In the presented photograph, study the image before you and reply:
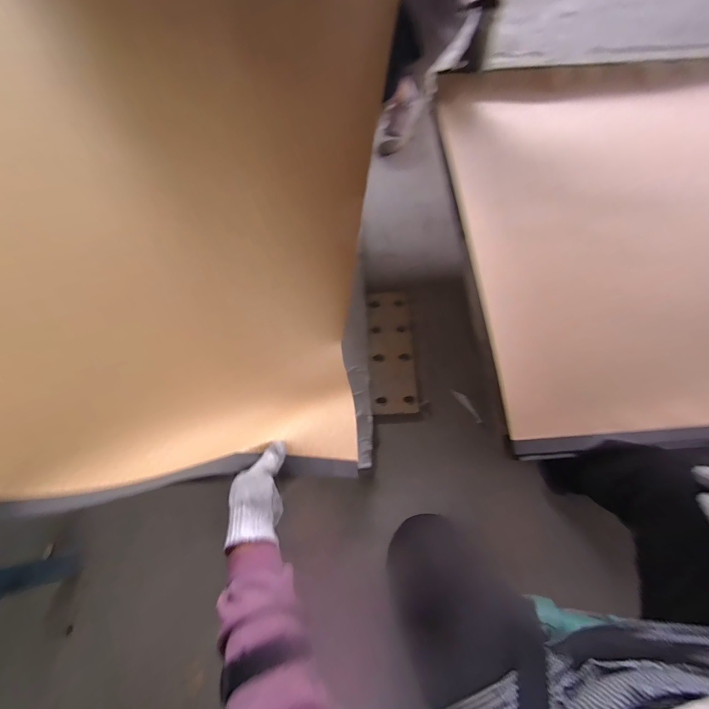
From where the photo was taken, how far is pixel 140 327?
0.586m

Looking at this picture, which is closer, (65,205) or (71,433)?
(71,433)

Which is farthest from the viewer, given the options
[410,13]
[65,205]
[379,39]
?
[410,13]

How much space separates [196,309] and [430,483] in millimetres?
689

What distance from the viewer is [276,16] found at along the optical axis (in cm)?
55.9

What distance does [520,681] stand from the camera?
34.7cm

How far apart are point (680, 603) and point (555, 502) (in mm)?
298

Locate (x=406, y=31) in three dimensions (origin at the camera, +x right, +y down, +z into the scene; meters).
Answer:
(0.150, -0.926, 0.928)

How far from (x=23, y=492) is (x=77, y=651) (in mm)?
562

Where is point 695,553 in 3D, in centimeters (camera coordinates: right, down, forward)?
(47.7, 27.9, 45.3)

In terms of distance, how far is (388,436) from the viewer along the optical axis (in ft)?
2.810

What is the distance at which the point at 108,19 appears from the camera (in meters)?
0.518

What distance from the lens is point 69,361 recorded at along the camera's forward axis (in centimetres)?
48.4

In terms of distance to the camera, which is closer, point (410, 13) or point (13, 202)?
point (13, 202)

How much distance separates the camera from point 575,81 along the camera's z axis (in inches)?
36.83

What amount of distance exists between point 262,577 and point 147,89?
0.786 m

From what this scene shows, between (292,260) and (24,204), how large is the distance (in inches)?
16.82

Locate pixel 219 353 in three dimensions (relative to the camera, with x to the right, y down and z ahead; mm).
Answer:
(-287, -2, 685)

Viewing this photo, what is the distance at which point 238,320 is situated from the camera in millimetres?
708

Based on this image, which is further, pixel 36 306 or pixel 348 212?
pixel 348 212

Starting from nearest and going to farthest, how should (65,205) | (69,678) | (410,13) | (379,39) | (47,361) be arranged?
(47,361), (65,205), (379,39), (69,678), (410,13)

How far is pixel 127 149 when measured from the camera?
0.575 meters

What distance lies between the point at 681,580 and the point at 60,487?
885mm
